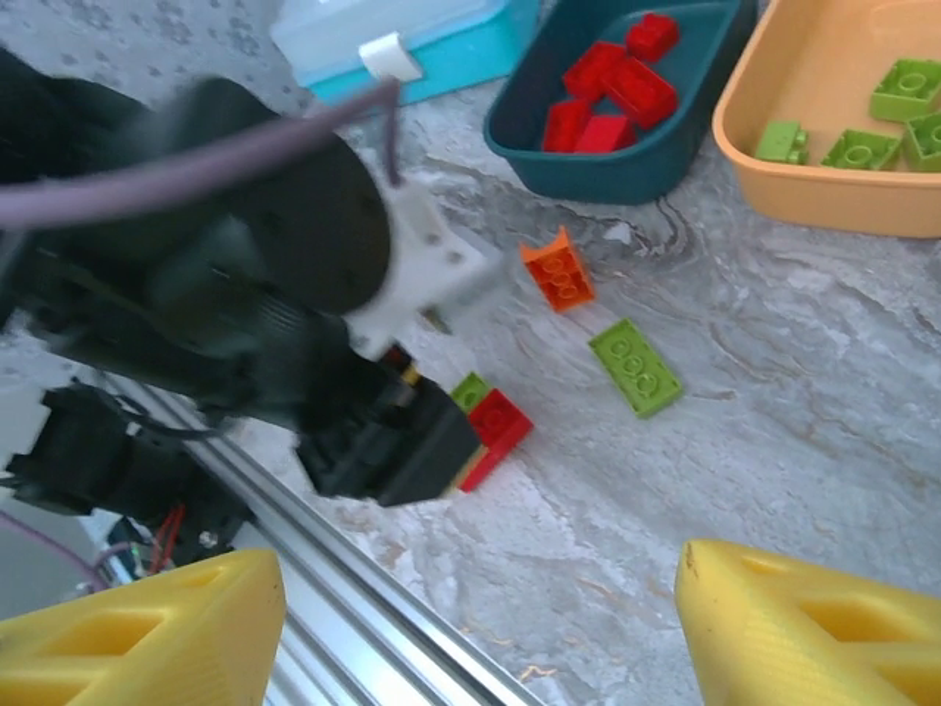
> Hey, can you tell me whether the gripper is to the left of the oblong green brick at pixel column 637, row 369?
Yes.
> Determine whether the orange brick at pixel column 556, row 271 lies to the right or left of the gripper in image coordinates.
Right.
